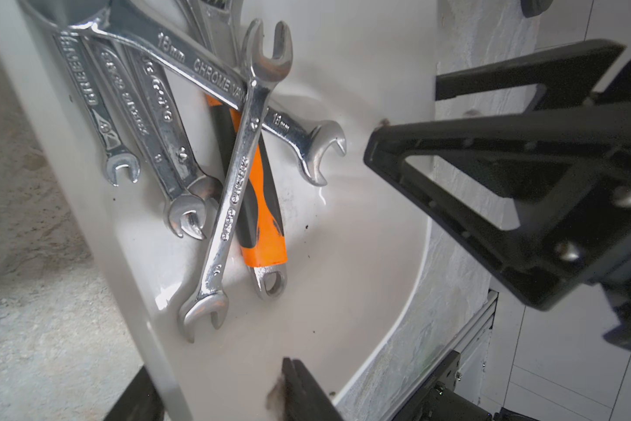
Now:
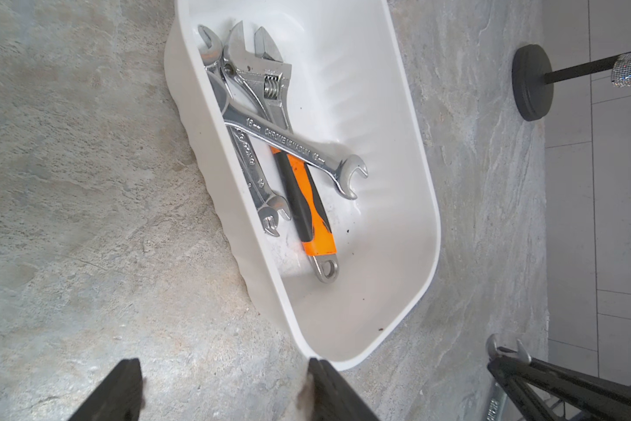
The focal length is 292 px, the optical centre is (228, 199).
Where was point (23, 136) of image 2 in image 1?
out of view
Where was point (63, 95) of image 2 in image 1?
out of view
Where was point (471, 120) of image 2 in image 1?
[473, 23]
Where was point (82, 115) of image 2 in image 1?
out of view
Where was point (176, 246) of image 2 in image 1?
[61, 291]
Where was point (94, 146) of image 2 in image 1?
out of view
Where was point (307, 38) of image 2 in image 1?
out of view
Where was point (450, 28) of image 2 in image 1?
out of view
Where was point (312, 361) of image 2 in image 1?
on the gripper
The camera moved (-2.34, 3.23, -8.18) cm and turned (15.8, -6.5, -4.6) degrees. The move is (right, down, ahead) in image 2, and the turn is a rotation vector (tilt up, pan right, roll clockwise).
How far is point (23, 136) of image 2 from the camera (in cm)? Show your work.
Same point in image 1: out of view, so can't triangulate
Estimated depth ≈ 15.5 cm
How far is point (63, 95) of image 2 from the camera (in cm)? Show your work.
Same point in image 1: out of view, so can't triangulate
Estimated depth ≈ 16.4 cm
